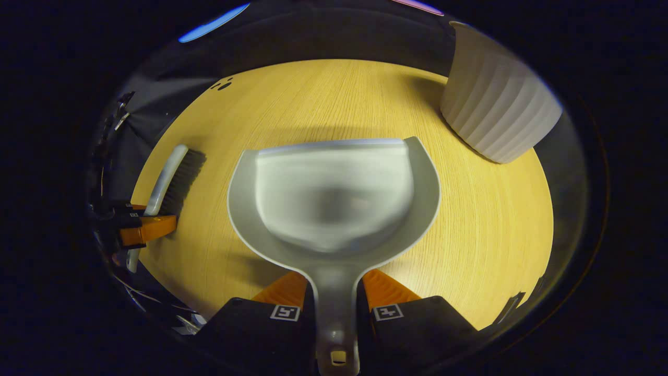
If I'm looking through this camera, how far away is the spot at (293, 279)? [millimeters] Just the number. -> 106
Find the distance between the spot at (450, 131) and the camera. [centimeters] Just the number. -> 21.9
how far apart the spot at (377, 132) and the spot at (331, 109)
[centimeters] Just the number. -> 9.2
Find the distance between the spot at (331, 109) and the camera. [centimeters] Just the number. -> 24.5
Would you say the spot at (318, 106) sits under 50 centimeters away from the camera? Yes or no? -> yes
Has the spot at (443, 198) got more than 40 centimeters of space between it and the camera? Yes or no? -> no
